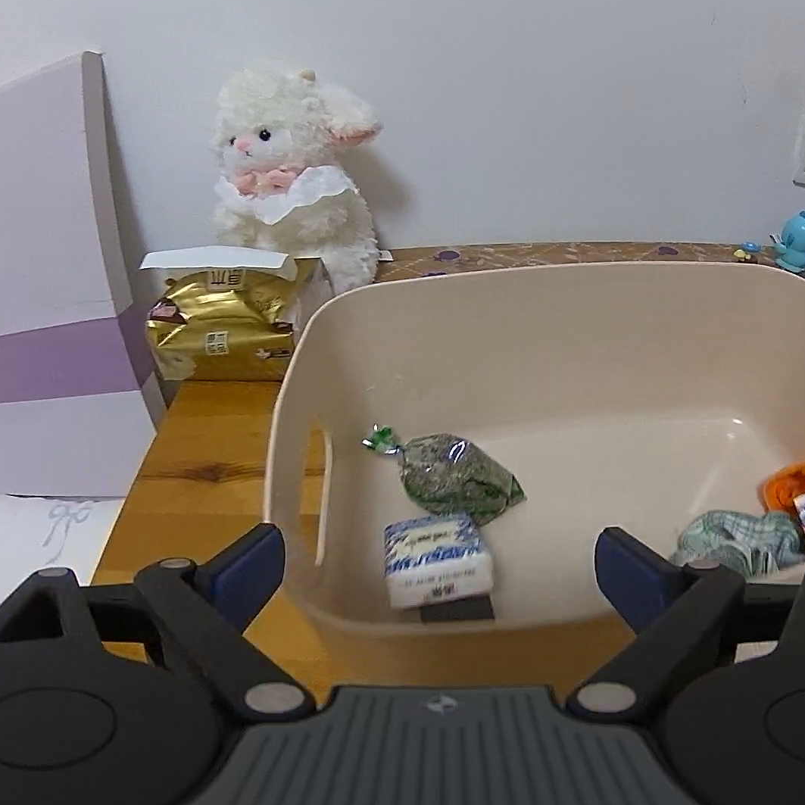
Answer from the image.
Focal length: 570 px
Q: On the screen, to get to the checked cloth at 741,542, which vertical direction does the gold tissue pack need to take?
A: Down
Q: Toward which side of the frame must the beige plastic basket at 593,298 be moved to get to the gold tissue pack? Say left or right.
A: Left
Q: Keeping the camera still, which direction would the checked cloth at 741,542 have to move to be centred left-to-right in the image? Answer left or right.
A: Left
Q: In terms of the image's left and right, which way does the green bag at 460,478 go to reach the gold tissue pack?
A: Left
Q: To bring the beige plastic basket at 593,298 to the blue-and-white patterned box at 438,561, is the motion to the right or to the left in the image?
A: Left
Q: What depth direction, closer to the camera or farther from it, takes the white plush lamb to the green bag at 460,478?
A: Closer
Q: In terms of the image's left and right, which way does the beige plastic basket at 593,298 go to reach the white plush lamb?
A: Left
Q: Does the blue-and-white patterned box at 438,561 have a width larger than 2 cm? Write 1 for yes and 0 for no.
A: 1
